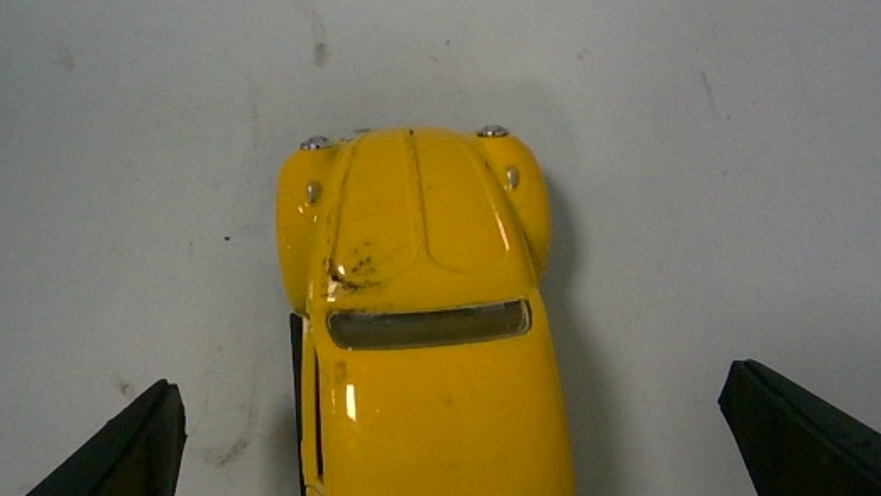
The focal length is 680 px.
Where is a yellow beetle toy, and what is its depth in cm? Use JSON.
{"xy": [430, 380], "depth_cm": 9.6}
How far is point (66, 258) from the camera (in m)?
0.140
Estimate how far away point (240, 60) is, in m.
0.151
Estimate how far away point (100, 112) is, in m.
0.147
